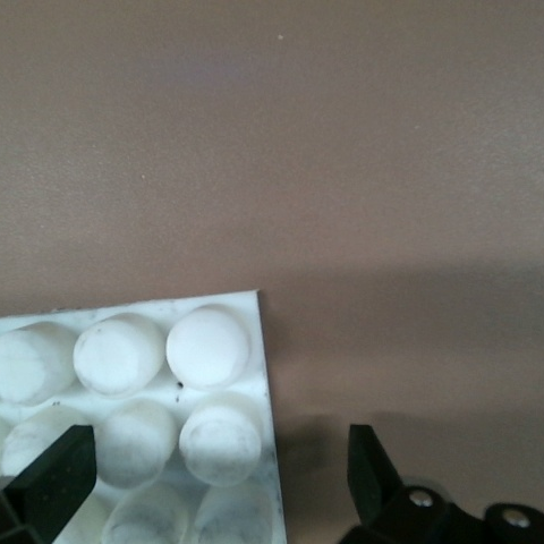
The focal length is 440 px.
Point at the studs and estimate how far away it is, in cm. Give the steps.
Pixel: (104, 384)
Edge pixels: (111, 318), (128, 393)
Size in the image = √((128 − 111)² + (393 − 318)²) = 77 px
Physical size ≈ 2.6 cm
Distance = focal length × physical size / size in the image = 440 × 2.6 / 77 = 14.9 cm
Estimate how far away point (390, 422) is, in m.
0.16
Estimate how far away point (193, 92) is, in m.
0.15
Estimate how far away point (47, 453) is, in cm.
12.6
